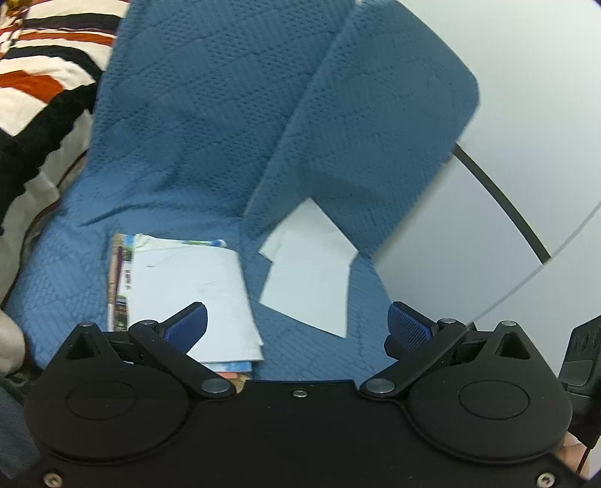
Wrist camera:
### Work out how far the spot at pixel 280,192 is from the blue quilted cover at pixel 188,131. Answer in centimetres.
21.3 cm

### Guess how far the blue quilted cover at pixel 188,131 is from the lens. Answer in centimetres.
46.6 cm

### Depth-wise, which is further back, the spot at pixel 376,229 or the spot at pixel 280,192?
The spot at pixel 376,229

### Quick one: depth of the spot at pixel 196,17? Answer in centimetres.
33.1 cm

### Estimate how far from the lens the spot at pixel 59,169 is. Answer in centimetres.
37.2 cm

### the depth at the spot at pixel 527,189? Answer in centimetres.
45.5 cm

